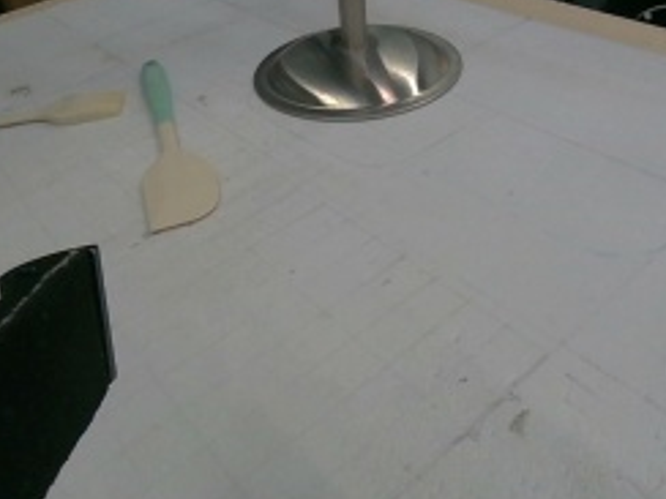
- What distance separates the point at <50, 167> from the camera?
- 14.3 in, roughly.
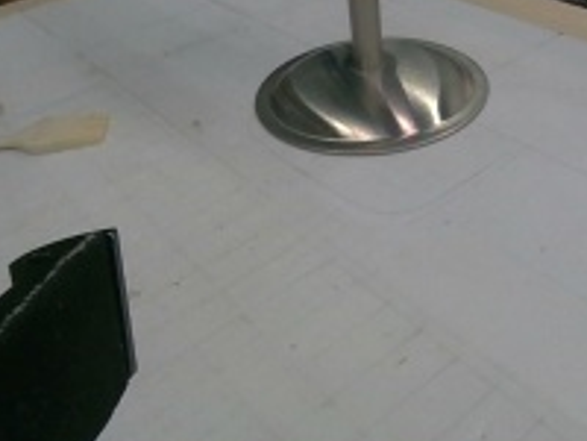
- What distance separates the point at <406, 345> from the camera?
- 9.7 in, roughly.
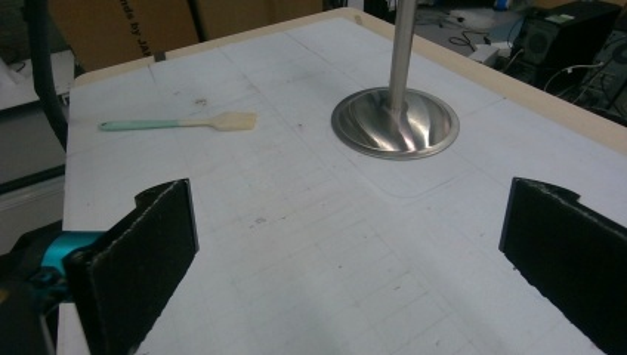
- What distance separates the point at <120, 147> from the camera?
- 15.0 in, roughly.
